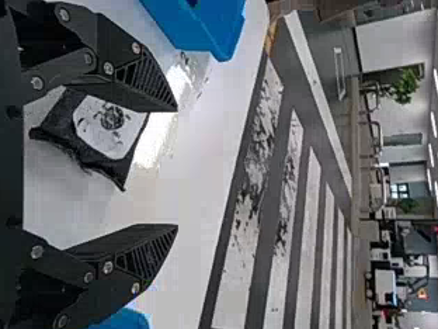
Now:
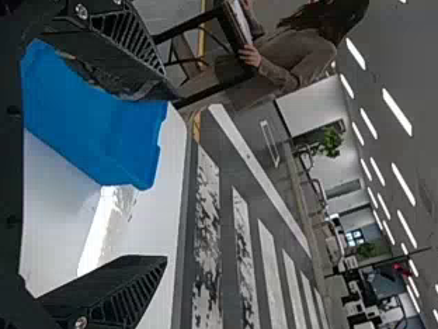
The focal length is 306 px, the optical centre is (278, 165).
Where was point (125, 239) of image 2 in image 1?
[192, 116]
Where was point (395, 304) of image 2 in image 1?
[421, 262]
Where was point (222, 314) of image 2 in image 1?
[260, 225]
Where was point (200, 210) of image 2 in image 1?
[257, 123]
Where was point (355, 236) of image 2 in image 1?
[400, 190]
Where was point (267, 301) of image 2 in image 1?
[302, 226]
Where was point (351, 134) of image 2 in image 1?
[429, 82]
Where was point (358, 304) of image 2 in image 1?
[385, 252]
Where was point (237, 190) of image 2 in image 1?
[297, 113]
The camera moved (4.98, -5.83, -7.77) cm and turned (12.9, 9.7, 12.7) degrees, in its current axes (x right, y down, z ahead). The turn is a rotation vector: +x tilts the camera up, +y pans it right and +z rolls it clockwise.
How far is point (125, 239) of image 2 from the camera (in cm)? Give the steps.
In image 1: (192, 116)
Lens distortion: small
Without the rotation = (192, 116) rotated by (-12.9, -9.7, -12.7) degrees = (132, 211)
Parallax in y = 211 - 239 = -28 px
Pixels from centre = 211 - 165 = 46 px
Depth = (focal length * move down - pixels from centre * move ahead) / parallax = (306 * (-5.83) - 46 * (-7.77)) / (-28) = (-1783.98 - (-357.42)) / (-28) = -1426.56 / (-28) = 50.9 cm
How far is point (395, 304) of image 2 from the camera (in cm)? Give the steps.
In image 1: (421, 262)
Lens distortion: small
Without the rotation = (421, 262) rotated by (-12.9, -9.7, -12.7) degrees = (397, 304)
Parallax in x = 397 - 395 = 2 px, too small to triangulate
Depth ≈ 1058.8 cm
